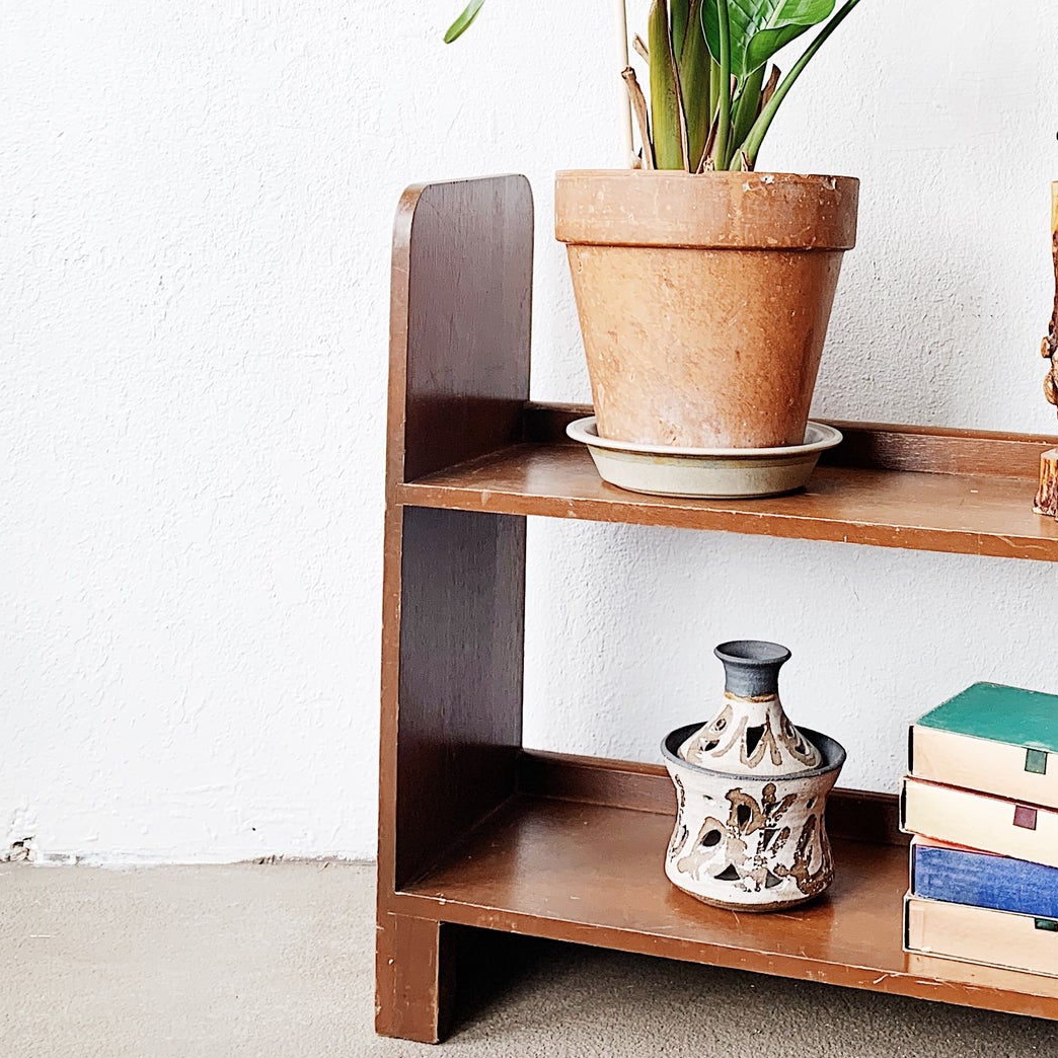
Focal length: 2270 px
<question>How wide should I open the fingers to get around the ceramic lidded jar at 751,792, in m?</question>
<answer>roughly 0.12 meters</answer>
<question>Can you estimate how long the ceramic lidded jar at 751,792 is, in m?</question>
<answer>roughly 0.22 meters</answer>
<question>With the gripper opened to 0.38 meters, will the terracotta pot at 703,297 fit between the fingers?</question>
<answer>yep</answer>
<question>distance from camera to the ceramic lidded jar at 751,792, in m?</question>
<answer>roughly 1.85 meters</answer>
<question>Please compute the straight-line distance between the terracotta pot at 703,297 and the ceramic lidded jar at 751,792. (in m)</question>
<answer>roughly 0.41 meters</answer>
